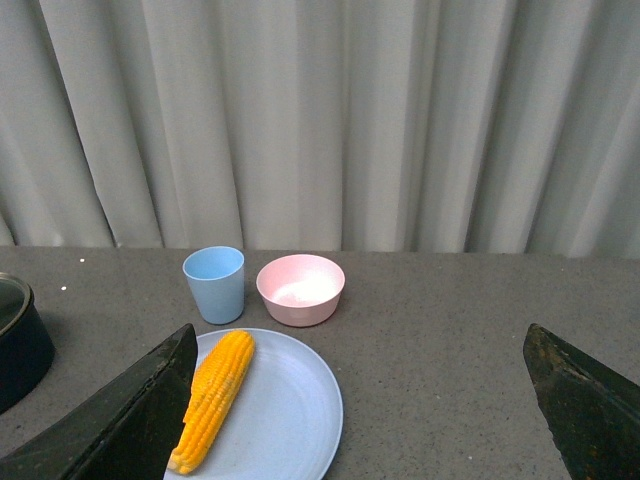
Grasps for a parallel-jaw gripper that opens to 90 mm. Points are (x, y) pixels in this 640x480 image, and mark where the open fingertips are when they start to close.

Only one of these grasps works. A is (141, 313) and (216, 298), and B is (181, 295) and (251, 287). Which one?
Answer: B

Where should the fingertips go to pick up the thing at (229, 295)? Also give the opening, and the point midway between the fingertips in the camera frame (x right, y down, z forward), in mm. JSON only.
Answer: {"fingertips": [[181, 286], [251, 274]], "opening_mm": 90, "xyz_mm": [-136, 47, 523]}

